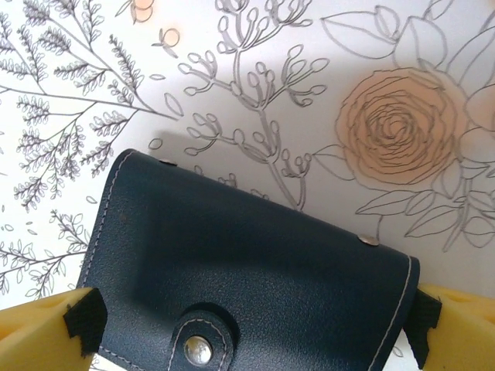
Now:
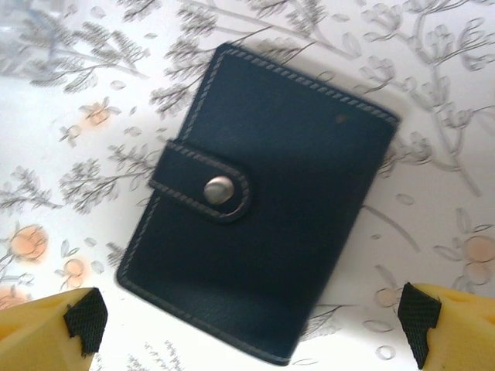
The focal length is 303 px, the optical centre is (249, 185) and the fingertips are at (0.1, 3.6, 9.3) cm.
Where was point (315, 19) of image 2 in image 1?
[134, 85]
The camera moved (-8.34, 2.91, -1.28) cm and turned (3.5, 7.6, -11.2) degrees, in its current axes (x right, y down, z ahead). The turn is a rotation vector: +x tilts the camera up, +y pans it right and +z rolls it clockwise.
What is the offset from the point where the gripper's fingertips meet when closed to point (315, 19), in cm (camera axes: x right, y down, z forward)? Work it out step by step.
In image 1: (134, 85)
Lens distortion: small
Without the rotation = (134, 85) rotated by (-3.5, -7.6, 11.2) degrees = (110, 75)
Disparity in x = 110 - 315 = -205 px
Pixels from centre = 110 - 249 = -139 px
Depth = (focal length * move right - pixels from centre * move ahead) / disparity = (303 * (-8.34) - (-139) * (-1.28)) / (-205) = (-2527.02 - 177.92) / (-205) = -2704.94 / (-205) = 13.2 cm
Right of the camera = (x - centre x) * depth / focal length = (315 - 249) * 13.2 / 303 = 2.9 cm
Down from the camera = (y - centre y) * depth / focal length = (19 - 185) * 13.2 / 303 = -7.2 cm
Offset = (right, down, depth) - fingertips = (2.9, -7.2, 13.2) - (0.1, 3.6, 9.3) = (2.8, -10.8, 3.9) cm
Between the fingers? no
